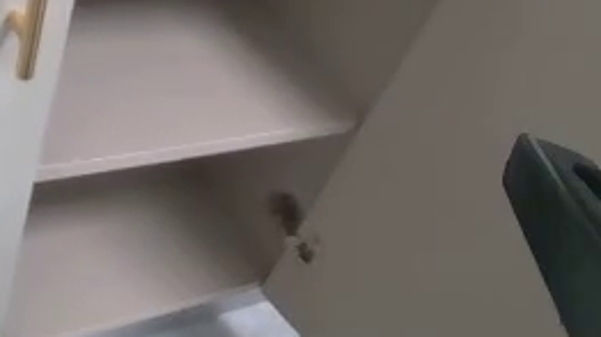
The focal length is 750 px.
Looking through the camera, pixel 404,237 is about 85.6 cm away.
